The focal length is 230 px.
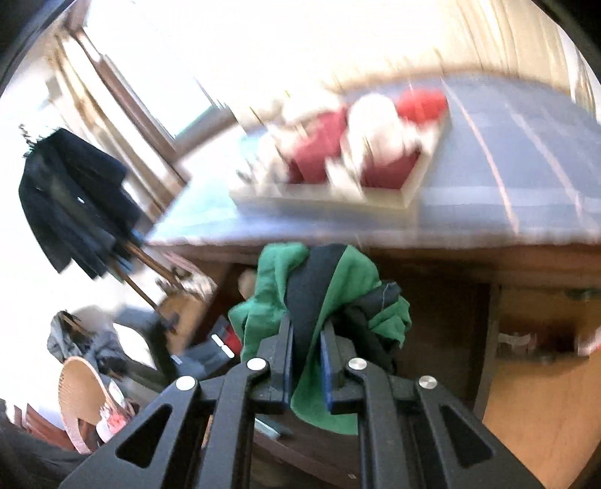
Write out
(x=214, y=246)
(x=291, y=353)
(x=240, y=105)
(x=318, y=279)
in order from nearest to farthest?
(x=291, y=353) < (x=318, y=279) < (x=214, y=246) < (x=240, y=105)

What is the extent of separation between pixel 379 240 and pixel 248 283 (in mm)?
288

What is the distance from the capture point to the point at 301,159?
252 mm

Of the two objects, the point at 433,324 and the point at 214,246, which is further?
the point at 214,246

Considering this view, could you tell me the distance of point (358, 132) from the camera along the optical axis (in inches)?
8.61

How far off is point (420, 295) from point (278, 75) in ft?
2.37

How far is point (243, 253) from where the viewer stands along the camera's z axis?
29.4 cm

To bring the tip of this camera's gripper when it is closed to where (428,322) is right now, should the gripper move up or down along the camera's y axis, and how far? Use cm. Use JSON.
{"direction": "down", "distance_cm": 4.8}

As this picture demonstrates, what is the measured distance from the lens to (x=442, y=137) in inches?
9.51

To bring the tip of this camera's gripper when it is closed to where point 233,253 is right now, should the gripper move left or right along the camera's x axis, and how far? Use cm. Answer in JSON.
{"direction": "left", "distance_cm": 9.6}

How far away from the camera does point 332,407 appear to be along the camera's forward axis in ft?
0.21

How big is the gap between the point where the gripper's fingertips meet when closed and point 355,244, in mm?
103

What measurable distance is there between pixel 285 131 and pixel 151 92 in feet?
4.28

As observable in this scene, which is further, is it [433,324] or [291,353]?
[433,324]

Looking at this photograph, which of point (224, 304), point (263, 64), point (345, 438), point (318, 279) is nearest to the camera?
point (318, 279)

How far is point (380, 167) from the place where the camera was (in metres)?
0.20

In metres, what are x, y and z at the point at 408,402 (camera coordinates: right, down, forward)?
(0.035, 0.048, 0.061)

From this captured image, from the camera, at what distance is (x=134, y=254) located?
45.23 inches

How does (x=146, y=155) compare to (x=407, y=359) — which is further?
(x=146, y=155)

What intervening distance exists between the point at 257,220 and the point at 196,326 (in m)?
0.22

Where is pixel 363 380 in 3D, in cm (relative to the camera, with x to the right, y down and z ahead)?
(2.0, 4.1, 6.8)

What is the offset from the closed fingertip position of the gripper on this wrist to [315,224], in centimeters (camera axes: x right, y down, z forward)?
(1.2, -7.3, 11.4)

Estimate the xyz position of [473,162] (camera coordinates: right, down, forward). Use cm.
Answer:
(19.0, -10.7, 18.9)

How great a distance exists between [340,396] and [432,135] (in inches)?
10.62

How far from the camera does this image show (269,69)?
0.54m

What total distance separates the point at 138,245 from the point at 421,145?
1574 millimetres

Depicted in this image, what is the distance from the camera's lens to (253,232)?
0.977ft
